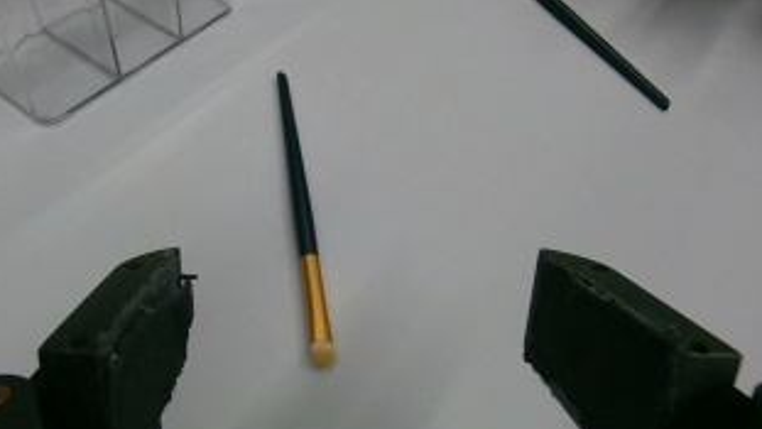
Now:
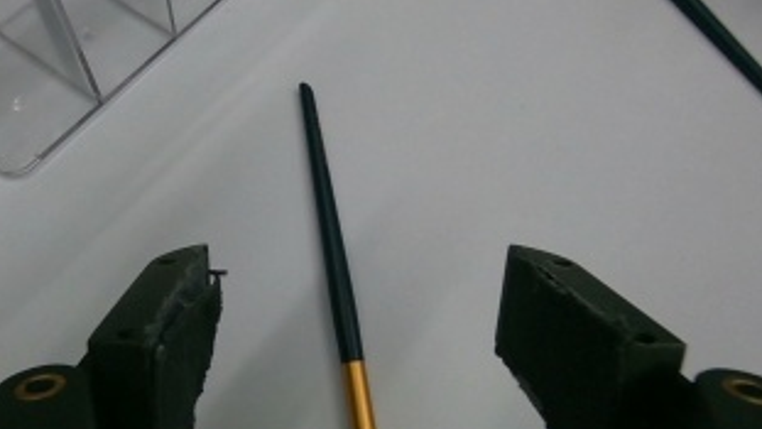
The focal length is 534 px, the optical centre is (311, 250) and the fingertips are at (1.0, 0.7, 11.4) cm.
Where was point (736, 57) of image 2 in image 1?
[621, 68]
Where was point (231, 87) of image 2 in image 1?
[223, 74]
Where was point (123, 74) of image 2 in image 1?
[139, 61]
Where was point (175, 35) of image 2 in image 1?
[181, 38]
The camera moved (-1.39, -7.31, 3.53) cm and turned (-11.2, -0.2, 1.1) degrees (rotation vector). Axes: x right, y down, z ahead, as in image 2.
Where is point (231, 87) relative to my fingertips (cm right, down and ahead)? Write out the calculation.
Same point in image 1: (223, 74)
Lens distortion: small
Without the rotation = (223, 74) rotated by (11.2, 0.2, -1.1) degrees = (212, -49)
Shift in y = -49 - 87 = -136 px
Pixels from centre = -49 - 250 = -299 px
Depth = (focal length · move down - pixels from centre · move ahead) / shift = (534 · (-7.31) - (-299) · 3.53) / (-136) = (-3903.54 - (-1055.47)) / (-136) = -2848.07 / (-136) = 20.9 cm
Right of the camera = (x - centre x) · depth / focal length = (231 - 311) · 20.9 / 534 = -3.1 cm
Down from the camera = (y - centre y) · depth / focal length = (87 - 250) · 20.9 / 534 = -6.4 cm
Offset = (right, down, depth) - fingertips = (-3.1, -6.4, 20.9) - (1.0, 0.7, 11.4) = (-4.1, -7.1, 9.5) cm
Between the fingers? no
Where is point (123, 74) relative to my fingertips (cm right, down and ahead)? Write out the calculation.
Same point in image 1: (139, 61)
Lens distortion: small
Without the rotation = (139, 61) rotated by (11.2, 0.2, -1.1) degrees = (120, -63)
Shift in y = -63 - 74 = -137 px
Pixels from centre = -63 - 250 = -313 px
Depth = (focal length · move down - pixels from centre · move ahead) / shift = (534 · (-7.31) - (-313) · 3.53) / (-137) = (-3903.54 - (-1104.89)) / (-137) = -2798.65 / (-137) = 20.4 cm
Right of the camera = (x - centre x) · depth / focal length = (123 - 311) · 20.4 / 534 = -7.2 cm
Down from the camera = (y - centre y) · depth / focal length = (74 - 250) · 20.4 / 534 = -6.7 cm
Offset = (right, down, depth) - fingertips = (-7.2, -6.7, 20.4) - (1.0, 0.7, 11.4) = (-8.2, -7.4, 9.0) cm
Between the fingers? no
